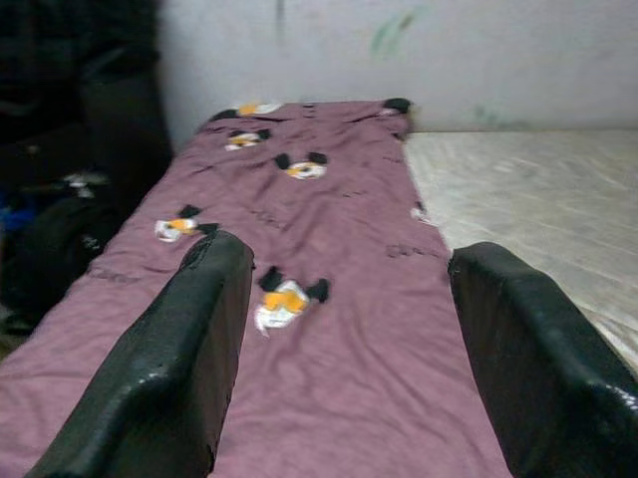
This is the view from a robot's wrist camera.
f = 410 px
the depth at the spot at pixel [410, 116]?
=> approximately 121.6 centimetres
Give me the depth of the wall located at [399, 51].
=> approximately 113.5 centimetres
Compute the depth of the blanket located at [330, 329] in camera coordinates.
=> approximately 54.0 centimetres
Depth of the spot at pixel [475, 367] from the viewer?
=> approximately 8.9 centimetres
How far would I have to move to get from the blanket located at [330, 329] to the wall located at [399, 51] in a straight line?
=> approximately 89.3 centimetres
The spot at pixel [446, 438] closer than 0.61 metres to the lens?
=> yep
